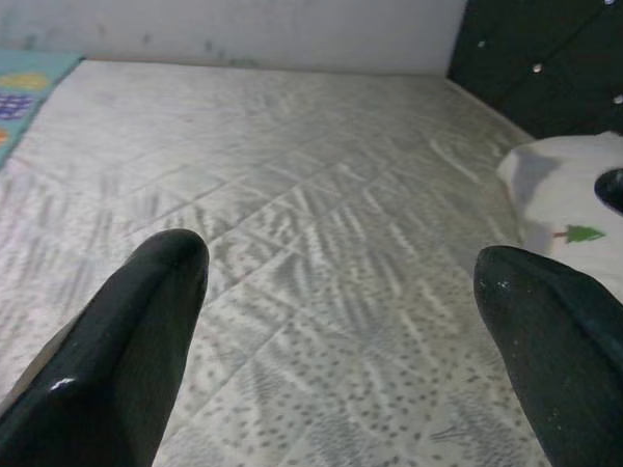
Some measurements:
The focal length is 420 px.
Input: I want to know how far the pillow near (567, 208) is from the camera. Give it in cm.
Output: Approximately 61.3 cm.
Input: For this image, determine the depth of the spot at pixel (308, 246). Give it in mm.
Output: 660 mm from the camera.
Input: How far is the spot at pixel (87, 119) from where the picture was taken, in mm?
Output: It's 929 mm away.
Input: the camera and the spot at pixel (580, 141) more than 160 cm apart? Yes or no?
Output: no
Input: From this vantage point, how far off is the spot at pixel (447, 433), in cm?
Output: Roughly 43.7 cm.
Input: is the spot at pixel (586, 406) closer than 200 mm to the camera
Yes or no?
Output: yes
